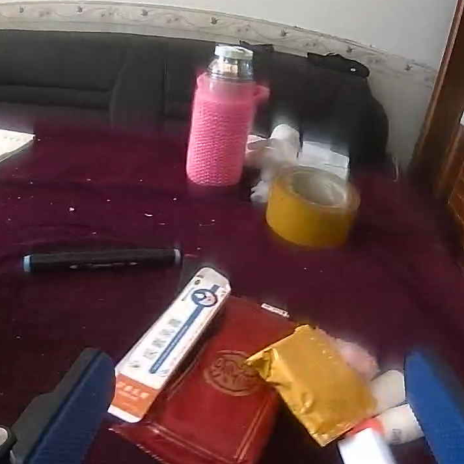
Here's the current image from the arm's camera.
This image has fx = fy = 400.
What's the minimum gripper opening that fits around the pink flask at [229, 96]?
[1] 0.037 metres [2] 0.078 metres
2
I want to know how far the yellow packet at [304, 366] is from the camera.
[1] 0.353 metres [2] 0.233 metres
2
